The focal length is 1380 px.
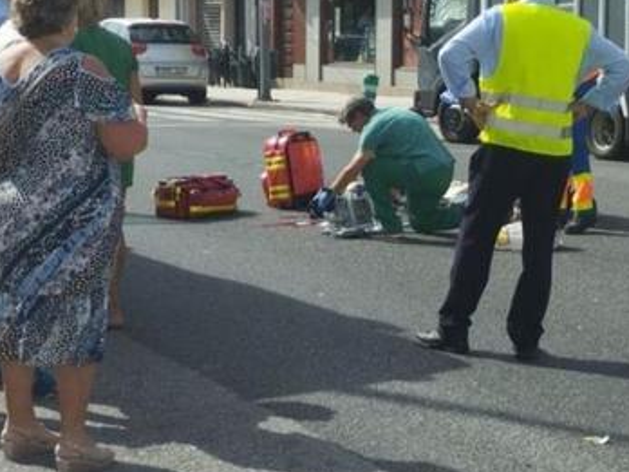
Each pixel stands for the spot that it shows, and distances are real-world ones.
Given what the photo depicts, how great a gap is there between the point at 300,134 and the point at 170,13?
1163 inches

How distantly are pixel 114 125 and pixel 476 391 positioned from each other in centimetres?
209

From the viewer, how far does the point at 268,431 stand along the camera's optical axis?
17.2 feet

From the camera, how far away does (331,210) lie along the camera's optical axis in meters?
10.2

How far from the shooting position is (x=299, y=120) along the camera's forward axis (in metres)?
23.3

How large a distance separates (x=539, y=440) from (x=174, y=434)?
1.37 meters

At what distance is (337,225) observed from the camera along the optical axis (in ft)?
33.1

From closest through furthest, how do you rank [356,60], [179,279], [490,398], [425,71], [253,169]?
1. [490,398]
2. [179,279]
3. [253,169]
4. [425,71]
5. [356,60]

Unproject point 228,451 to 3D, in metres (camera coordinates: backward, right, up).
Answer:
(-5.01, -0.31, -0.78)

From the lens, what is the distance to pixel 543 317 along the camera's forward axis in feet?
21.1

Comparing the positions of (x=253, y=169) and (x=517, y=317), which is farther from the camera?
(x=253, y=169)

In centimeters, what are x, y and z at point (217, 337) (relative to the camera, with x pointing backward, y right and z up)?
(-684, -48, -50)

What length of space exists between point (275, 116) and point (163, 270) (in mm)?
15855

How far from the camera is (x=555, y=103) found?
20.5ft

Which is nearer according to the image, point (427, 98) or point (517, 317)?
point (517, 317)

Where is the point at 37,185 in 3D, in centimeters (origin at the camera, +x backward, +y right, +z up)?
(-460, -93, 17)

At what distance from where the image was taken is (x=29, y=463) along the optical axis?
493 cm

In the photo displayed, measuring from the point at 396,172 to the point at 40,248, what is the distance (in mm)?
5473

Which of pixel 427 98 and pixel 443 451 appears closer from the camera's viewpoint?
pixel 443 451

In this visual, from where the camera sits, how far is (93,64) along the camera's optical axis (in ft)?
15.1

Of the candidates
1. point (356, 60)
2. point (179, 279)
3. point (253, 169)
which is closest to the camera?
point (179, 279)

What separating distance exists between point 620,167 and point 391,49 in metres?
16.2

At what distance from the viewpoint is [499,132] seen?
6.27 meters
